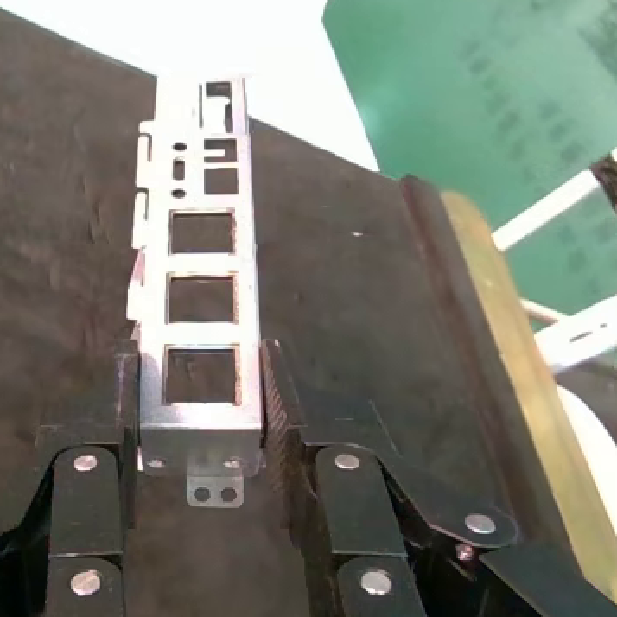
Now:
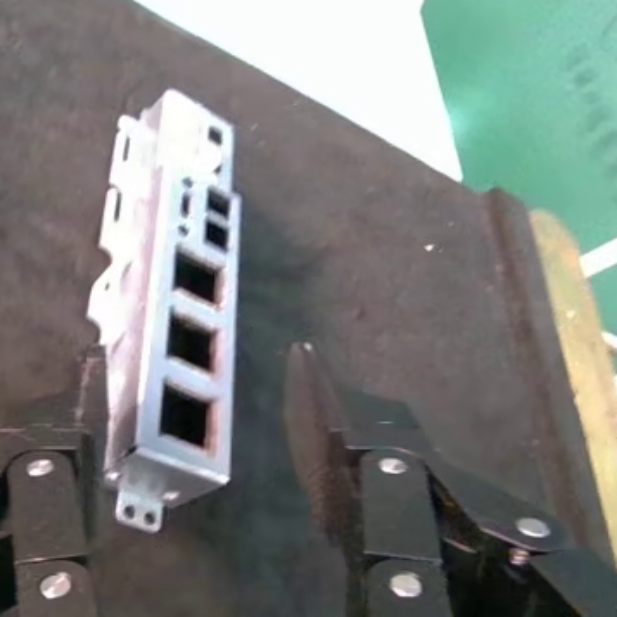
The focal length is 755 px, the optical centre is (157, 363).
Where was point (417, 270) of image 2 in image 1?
[347, 255]
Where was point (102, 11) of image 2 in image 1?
[41, 50]
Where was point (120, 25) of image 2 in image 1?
[58, 61]
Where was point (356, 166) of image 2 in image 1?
[283, 167]
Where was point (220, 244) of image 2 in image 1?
moved
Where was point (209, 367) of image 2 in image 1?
moved
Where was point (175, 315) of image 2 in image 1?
moved
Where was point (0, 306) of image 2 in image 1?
out of view
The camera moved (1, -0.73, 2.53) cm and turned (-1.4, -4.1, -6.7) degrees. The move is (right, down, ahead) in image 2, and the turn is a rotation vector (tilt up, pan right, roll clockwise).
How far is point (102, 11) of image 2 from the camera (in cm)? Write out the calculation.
In image 1: (41, 50)
Lens distortion: small
With the camera's turn undone = (41, 50) rotated by (1.4, 4.1, 6.7) degrees = (133, 22)
Parallax in x = 133 - 102 = 31 px
Pixels from centre = 133 - 157 = -24 px
Depth = (focal length * move right - pixels from centre * move ahead) / parallax = (755 * 1 - (-24) * 2.53) / 31 = (755 - (-60.72)) / 31 = 815.72 / 31 = 26.3 cm
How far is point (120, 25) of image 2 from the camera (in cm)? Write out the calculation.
In image 1: (58, 61)
Lens distortion: small
With the camera's turn undone = (58, 61) rotated by (1.4, 4.1, 6.7) degrees = (149, 35)
Parallax in x = 149 - 120 = 29 px
Pixels from centre = 149 - 157 = -8 px
Depth = (focal length * move right - pixels from centre * move ahead) / parallax = (755 * 1 - (-8) * 2.53) / 29 = (755 - (-20.24)) / 29 = 775.24 / 29 = 26.7 cm
